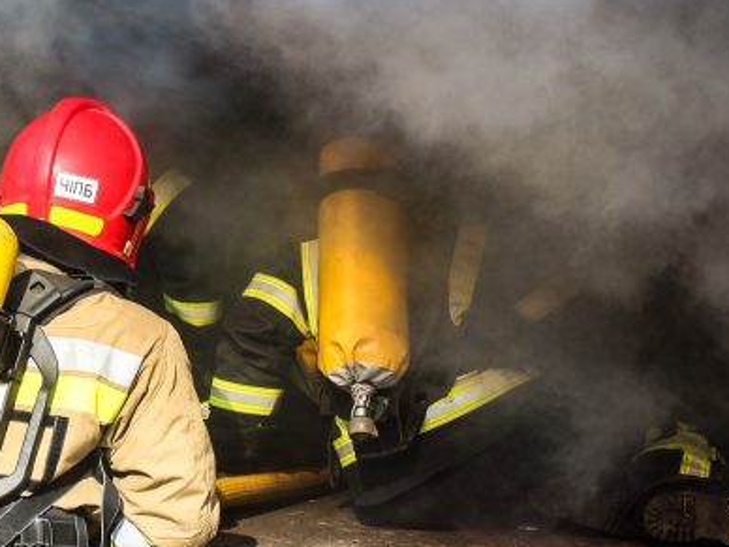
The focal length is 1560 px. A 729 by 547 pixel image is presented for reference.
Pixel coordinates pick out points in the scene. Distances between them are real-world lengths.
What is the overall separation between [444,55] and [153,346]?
1643 millimetres

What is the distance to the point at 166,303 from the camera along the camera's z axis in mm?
5220

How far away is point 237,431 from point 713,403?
148 centimetres

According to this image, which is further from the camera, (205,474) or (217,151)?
(217,151)

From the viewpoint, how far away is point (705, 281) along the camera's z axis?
4.86 meters

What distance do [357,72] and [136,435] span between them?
1.88 metres

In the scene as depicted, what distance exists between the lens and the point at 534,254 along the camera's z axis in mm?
5120

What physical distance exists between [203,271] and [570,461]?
1.33 metres

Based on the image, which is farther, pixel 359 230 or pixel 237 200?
pixel 237 200

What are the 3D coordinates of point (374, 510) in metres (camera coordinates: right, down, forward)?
(0.03, 0.69, 4.61)

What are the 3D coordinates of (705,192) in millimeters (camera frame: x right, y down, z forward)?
(958, -229, 4574)

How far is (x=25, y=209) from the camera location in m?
3.36

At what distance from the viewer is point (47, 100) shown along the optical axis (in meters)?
5.67

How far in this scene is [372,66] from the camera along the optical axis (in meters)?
4.71

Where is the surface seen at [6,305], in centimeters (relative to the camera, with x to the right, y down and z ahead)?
(-73, 7, 315)

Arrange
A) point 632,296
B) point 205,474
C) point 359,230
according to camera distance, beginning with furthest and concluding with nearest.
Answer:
1. point 632,296
2. point 359,230
3. point 205,474

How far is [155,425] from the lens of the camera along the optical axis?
3.21m

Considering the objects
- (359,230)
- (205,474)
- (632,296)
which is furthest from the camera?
(632,296)

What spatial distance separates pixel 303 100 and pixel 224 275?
0.64 m

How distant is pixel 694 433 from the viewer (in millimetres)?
4728

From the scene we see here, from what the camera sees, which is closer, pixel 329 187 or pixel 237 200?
pixel 329 187

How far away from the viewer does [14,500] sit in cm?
309

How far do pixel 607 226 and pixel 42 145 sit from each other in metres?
2.14
